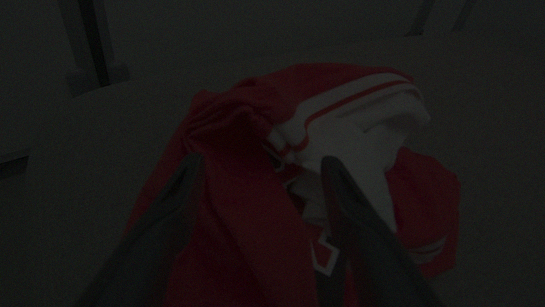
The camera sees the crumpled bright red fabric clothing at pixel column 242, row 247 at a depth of 0.114 m.
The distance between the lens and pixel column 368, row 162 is 0.142 m.
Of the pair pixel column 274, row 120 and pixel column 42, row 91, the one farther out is pixel column 42, row 91.
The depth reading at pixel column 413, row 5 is 1.041 m.
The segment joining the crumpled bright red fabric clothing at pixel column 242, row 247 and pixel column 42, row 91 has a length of 0.657 m.
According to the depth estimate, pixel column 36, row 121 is 0.594 m from the camera.
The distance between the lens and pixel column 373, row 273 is 0.067 m.
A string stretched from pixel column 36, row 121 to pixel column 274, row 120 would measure 0.683 m.
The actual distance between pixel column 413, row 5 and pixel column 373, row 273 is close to 1.217 m.
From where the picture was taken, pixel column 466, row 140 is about 0.328 m away.
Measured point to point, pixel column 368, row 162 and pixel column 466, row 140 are 0.252 m apart.
